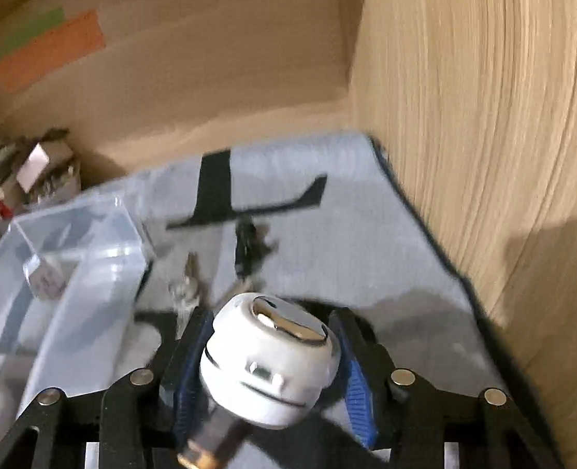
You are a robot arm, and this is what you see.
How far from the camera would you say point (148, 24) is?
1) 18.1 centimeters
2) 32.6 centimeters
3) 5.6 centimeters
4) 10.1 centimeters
2
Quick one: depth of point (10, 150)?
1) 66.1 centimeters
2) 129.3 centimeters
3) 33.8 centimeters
3
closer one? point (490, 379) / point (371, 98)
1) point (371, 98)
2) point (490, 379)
2
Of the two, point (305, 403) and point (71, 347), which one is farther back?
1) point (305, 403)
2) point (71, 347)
2
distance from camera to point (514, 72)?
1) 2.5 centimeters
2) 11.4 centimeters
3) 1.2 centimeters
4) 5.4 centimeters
2
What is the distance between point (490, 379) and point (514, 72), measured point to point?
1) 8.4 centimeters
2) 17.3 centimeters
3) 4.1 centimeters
2
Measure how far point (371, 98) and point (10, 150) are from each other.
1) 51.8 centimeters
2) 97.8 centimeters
1
